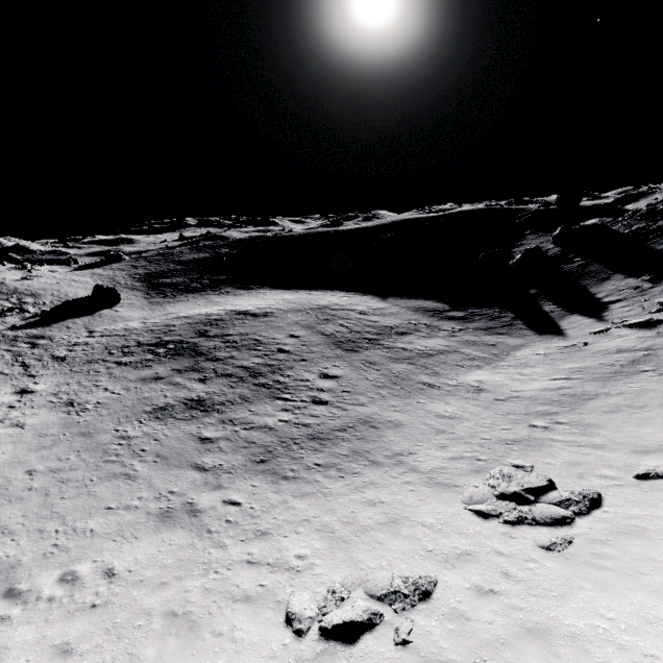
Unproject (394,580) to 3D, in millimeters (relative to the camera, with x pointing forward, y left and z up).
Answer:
(8013, -1516, -6002)

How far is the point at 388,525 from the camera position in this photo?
10.00 metres

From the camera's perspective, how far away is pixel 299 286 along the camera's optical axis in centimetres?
4962

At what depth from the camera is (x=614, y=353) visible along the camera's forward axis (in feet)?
62.7

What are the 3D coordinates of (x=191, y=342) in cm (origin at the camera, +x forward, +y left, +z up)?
(2846, 1198, -97)

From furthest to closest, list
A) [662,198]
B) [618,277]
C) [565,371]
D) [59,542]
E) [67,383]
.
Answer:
[662,198] > [618,277] > [67,383] > [565,371] > [59,542]

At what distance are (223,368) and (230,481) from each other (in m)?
11.5

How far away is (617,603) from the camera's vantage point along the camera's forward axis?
6456 mm

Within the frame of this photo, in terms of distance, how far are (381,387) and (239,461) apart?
30.7 ft

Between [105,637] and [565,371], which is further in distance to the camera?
[565,371]

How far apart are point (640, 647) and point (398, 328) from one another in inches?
977

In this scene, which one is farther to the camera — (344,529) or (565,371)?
(565,371)

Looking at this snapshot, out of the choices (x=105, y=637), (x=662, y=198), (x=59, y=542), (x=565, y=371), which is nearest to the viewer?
(x=105, y=637)

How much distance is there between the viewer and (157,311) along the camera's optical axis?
1614 inches

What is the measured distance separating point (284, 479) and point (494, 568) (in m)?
7.72

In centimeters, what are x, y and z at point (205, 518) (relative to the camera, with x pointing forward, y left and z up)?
(1124, 425, -633)

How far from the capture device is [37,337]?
1264 inches

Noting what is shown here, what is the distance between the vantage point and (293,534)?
33.3ft

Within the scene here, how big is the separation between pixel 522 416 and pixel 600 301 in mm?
17520

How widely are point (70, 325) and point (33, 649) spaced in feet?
119

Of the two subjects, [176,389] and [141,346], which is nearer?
[176,389]

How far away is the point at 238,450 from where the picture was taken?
1507cm

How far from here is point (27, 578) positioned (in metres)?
9.18
